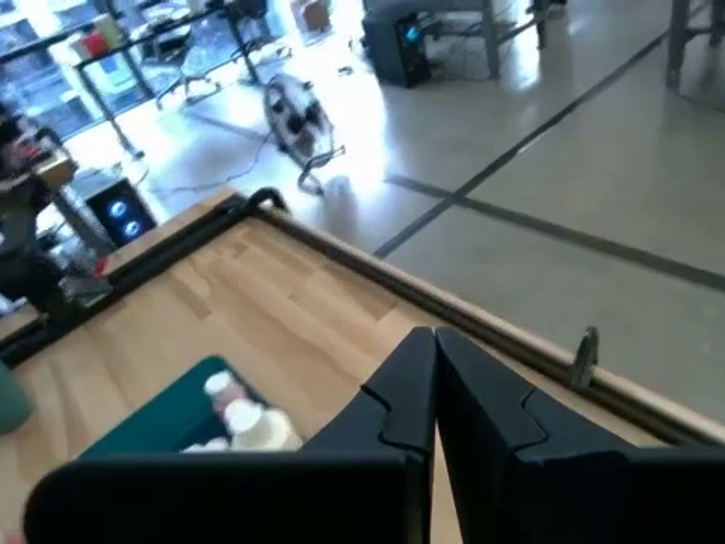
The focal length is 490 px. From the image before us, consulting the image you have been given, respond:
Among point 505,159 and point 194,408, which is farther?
point 505,159

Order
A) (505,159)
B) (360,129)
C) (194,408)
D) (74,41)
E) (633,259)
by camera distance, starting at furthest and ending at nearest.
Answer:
1. (74,41)
2. (360,129)
3. (505,159)
4. (633,259)
5. (194,408)

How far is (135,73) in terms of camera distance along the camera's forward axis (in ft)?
15.722

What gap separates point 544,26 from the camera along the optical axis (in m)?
3.806

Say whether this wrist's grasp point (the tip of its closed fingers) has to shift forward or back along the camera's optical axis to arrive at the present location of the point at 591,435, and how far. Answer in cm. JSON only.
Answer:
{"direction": "back", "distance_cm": 4.8}

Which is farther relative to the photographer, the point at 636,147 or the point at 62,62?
the point at 62,62

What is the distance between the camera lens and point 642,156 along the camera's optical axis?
2.261 m

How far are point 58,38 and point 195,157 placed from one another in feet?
4.674

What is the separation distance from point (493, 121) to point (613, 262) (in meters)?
1.486

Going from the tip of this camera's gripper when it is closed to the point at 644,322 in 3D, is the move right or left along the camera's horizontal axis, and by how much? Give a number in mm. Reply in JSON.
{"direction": "right", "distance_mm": 914}

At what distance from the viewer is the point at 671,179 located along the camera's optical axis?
6.800ft

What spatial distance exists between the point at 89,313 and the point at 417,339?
91.7 centimetres

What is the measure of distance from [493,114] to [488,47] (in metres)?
0.658

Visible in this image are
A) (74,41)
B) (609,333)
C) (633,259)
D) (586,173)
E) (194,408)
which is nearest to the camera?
(194,408)

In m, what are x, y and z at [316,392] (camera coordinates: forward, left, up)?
(0.604, 0.054, -0.146)

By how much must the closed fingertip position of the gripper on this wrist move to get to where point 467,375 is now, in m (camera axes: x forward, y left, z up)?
(-0.028, 0.001, 0.001)

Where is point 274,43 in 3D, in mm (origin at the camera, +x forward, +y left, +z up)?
(5345, 941, 2471)

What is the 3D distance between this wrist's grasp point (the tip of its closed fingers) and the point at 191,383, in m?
0.548

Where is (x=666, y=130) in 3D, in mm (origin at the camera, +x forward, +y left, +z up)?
(2366, -1545, 716)

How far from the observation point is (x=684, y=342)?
145.6cm

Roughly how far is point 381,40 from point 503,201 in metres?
2.028

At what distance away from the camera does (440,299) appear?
2.112 feet

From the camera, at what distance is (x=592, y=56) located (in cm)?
327.4

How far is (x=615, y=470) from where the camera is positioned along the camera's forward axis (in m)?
0.038

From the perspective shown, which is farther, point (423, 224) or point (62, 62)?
point (62, 62)

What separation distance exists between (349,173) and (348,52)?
2.595m

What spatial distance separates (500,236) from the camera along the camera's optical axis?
6.952 ft
